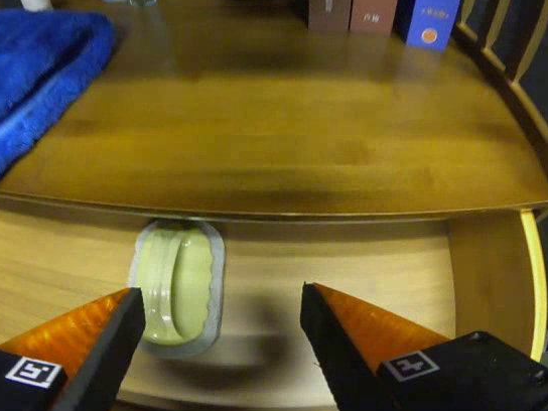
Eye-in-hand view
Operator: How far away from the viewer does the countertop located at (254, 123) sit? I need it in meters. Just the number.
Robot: 0.193
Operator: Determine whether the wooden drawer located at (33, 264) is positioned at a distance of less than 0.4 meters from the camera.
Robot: Yes
